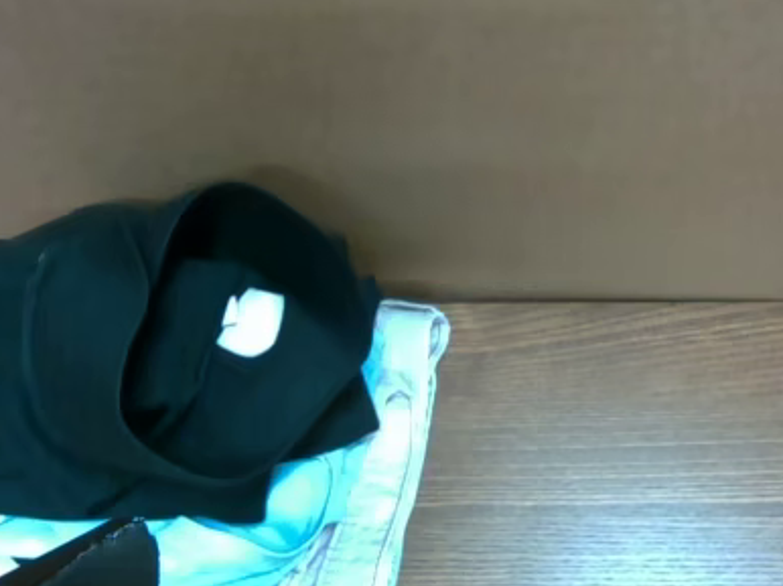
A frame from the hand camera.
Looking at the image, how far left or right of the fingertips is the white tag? left 0.10 m
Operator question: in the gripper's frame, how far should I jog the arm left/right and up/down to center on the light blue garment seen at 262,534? left 0.10 m / down 0.16 m
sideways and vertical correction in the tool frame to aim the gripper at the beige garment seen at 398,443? left 0.05 m / down 0.18 m
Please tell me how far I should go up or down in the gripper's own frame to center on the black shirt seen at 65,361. down 0.06 m
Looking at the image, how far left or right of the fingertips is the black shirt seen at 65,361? left 0.17 m
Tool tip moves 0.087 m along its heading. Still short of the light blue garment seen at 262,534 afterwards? yes
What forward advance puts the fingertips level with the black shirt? 0.16 m
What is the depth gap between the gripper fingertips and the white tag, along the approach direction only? 0.20 m
